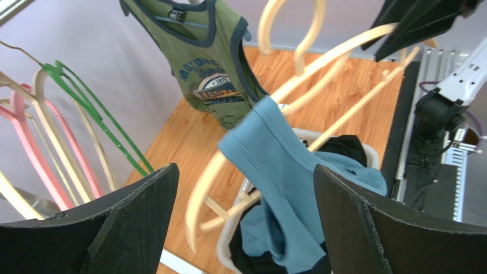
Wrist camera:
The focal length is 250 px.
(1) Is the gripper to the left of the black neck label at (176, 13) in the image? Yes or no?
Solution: No.
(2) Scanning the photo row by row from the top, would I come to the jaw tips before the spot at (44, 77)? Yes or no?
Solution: No.
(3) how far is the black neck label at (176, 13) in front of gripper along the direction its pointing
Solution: 41.5 centimeters along the approach axis.
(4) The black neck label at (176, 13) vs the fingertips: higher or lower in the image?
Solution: The black neck label at (176, 13) is higher in the image.
